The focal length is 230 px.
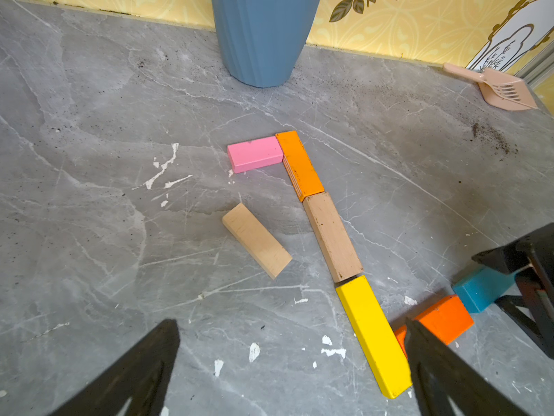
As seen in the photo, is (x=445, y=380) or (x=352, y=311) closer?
(x=445, y=380)

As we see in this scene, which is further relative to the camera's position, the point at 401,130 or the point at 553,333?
the point at 401,130

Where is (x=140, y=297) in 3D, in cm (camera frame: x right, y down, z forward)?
(-11.4, 7.1, 20.3)

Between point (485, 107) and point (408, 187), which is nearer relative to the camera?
point (408, 187)

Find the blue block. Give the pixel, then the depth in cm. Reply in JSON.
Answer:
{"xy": [481, 290], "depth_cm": 24.3}

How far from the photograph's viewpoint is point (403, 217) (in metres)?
0.284

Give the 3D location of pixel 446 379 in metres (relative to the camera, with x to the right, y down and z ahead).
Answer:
(0.051, 0.049, 0.069)

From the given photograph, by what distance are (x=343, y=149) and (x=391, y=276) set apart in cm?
16.3

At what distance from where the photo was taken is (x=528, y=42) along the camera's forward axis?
0.479 metres

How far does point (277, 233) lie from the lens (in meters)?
0.248

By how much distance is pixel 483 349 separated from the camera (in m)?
0.234

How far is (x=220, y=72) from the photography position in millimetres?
334

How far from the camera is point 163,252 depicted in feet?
0.726

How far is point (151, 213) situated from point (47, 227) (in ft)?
0.268

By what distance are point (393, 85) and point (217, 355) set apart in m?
0.456

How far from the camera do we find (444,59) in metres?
0.491

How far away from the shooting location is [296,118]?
1.056 feet

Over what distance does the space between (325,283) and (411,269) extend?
0.105m
